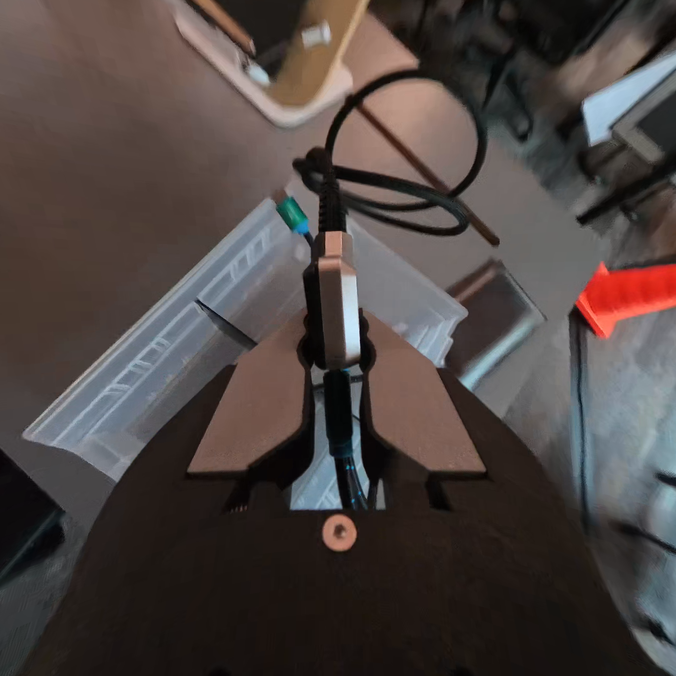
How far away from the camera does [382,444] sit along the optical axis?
7.0 centimetres

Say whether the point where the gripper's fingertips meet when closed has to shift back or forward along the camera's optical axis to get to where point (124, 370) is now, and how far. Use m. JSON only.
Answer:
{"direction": "forward", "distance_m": 0.051}

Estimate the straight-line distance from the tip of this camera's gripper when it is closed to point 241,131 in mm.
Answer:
375

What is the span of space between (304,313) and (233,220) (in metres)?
0.288

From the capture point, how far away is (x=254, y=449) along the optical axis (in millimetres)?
68

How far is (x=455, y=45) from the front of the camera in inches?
67.20

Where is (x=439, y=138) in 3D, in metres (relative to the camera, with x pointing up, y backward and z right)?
(0.325, -0.462, 0.165)

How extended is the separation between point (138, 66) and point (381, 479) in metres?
0.563

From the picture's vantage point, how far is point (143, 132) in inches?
13.81

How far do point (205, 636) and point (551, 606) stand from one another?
0.164 ft

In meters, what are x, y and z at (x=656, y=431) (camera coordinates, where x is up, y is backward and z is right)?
(-0.464, -1.408, 1.582)

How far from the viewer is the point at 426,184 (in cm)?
43.4

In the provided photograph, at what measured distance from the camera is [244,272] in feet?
0.905

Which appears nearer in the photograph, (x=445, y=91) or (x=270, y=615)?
(x=270, y=615)

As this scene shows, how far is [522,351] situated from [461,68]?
2.098m

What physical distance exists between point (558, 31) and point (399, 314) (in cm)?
171.8

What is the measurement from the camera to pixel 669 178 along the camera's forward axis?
472 mm

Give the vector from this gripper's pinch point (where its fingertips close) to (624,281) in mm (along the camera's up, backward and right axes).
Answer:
(246, -1154, 1322)

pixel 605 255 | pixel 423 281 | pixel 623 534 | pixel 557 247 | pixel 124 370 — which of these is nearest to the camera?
pixel 124 370

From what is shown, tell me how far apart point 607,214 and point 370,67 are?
200.6 cm

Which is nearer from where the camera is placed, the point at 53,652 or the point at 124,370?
the point at 53,652

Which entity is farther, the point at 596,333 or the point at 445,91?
the point at 596,333

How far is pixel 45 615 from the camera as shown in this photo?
0.788 meters

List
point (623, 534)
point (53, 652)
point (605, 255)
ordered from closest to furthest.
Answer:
point (53, 652)
point (623, 534)
point (605, 255)

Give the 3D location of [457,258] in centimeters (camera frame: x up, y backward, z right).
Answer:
(11.6, -41.5, 17.6)

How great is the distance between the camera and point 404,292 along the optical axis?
0.315 m

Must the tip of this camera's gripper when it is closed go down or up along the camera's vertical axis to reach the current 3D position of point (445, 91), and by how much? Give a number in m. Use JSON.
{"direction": "up", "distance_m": 0.413}
